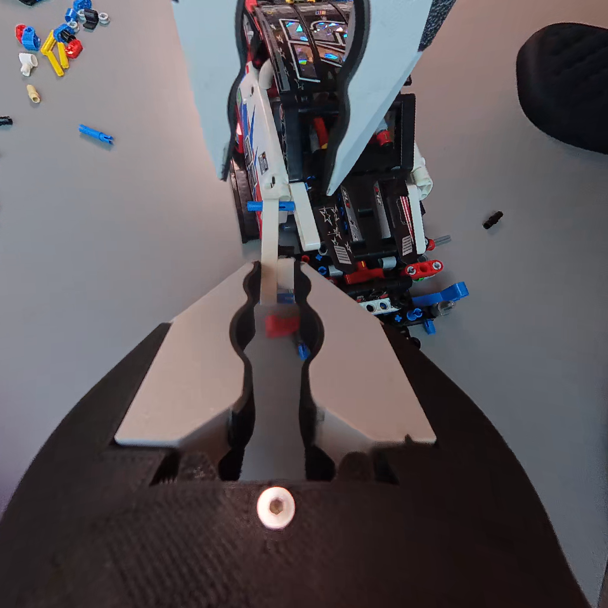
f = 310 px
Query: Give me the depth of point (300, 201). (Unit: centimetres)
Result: The depth is 15.9cm.
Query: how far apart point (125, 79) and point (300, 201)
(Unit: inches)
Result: Around 7.4in, point to point.
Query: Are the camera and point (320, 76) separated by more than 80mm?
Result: yes
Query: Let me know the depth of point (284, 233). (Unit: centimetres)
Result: Point (284, 233) sits about 18.3cm away.
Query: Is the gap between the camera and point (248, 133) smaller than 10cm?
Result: no
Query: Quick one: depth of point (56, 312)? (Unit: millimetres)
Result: 169mm from the camera.
